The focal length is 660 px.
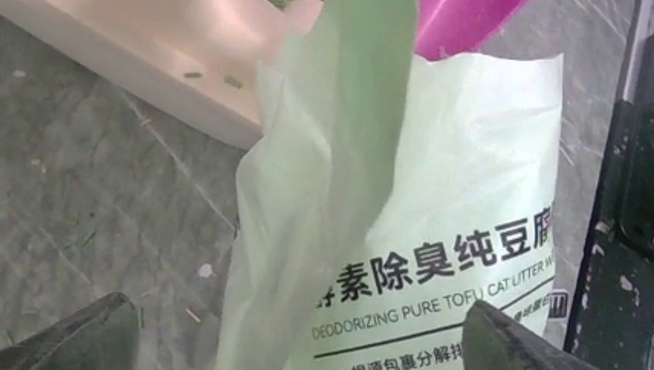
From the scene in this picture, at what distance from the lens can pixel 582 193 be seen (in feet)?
1.513

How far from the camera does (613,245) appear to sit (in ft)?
1.490

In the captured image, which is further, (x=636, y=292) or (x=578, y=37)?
(x=578, y=37)

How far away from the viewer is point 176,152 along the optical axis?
0.344 metres

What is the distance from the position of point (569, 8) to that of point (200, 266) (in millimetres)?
362

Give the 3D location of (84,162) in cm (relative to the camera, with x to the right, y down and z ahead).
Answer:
(-11.8, -1.0, 32.2)

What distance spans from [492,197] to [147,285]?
18.4 cm

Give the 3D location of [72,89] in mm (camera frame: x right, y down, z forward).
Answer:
(-127, -47, 331)

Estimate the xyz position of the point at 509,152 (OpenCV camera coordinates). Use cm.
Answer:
(5.5, -1.0, 20.1)

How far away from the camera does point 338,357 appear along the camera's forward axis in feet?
0.681

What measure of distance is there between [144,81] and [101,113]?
59 mm

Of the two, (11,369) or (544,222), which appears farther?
(544,222)

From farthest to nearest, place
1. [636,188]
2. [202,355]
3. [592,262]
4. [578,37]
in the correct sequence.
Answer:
[578,37] → [636,188] → [592,262] → [202,355]

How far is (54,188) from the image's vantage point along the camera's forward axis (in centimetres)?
31.2

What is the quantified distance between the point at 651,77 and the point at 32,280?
46.8cm

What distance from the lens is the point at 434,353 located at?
0.198 metres

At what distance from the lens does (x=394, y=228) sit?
7.97 inches

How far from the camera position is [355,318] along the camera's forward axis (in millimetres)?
205

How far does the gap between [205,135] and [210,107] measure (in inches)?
2.97

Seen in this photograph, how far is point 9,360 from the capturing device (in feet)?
0.332

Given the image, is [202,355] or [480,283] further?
[202,355]

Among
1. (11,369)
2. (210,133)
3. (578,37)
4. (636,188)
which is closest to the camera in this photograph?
(11,369)

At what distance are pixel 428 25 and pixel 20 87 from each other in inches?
8.24
